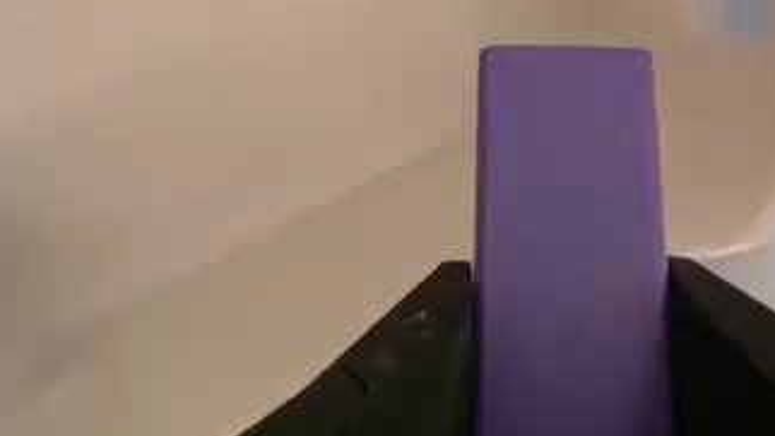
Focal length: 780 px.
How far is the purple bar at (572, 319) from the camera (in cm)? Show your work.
Actual size ≈ 2.2 cm
Edges: (477, 319), (663, 319)
Size in the image = 663 - 477 = 186 px
Depth = focal length * actual size / size in the image = 780 * 2.2 / 186 = 9.2 cm
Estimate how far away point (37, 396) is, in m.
0.174
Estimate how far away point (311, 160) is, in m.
0.213
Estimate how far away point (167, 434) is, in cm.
16.7
